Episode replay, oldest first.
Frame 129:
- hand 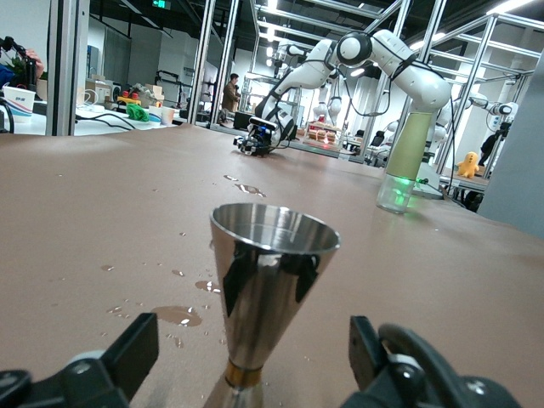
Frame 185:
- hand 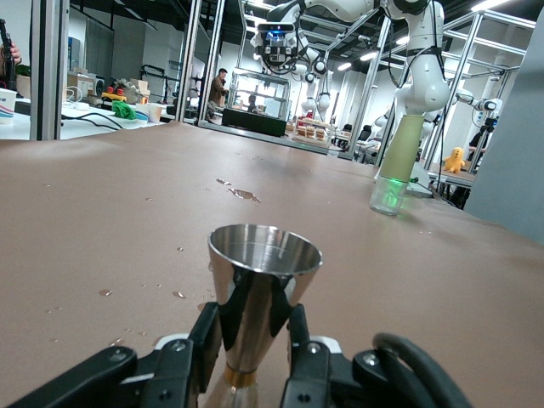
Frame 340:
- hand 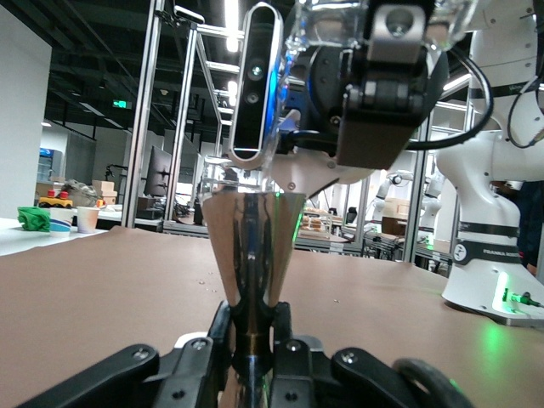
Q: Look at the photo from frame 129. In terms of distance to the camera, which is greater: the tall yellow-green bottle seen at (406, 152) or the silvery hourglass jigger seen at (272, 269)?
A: the tall yellow-green bottle
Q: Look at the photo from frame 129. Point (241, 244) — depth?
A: ~9.8 cm
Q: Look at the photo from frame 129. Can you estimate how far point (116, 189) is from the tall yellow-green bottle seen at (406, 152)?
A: ~60.6 cm
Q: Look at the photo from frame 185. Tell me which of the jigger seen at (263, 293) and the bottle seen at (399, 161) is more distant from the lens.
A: the bottle
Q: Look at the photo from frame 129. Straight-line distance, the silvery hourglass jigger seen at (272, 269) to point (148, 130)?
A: ~128.3 cm
